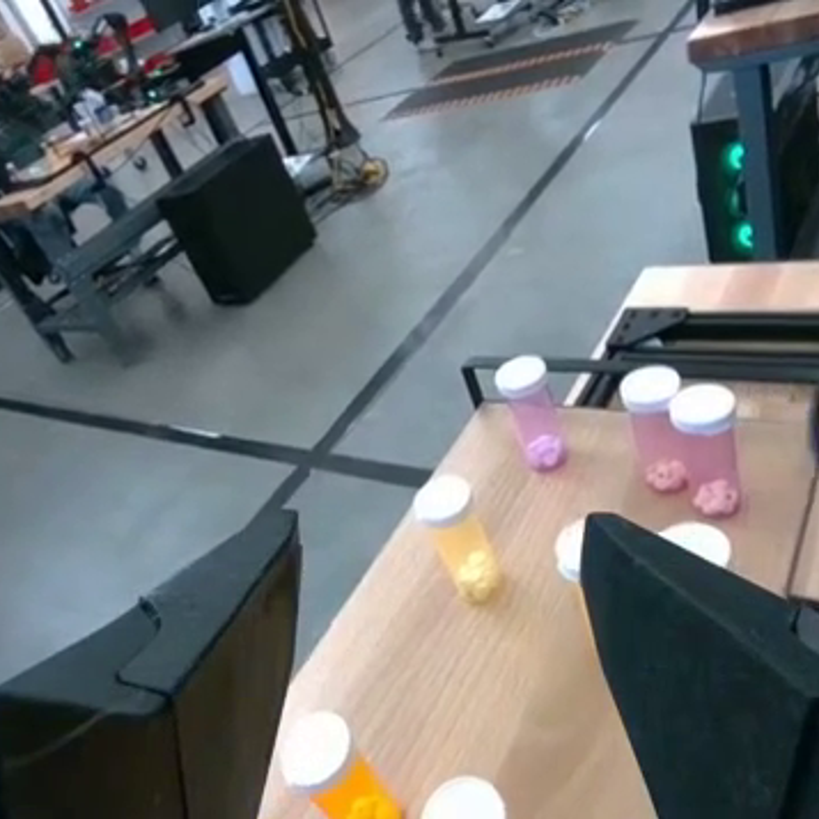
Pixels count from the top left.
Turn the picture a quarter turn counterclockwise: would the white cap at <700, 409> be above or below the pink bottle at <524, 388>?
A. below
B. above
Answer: B
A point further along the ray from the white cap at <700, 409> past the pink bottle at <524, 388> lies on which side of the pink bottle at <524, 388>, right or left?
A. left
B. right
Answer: A
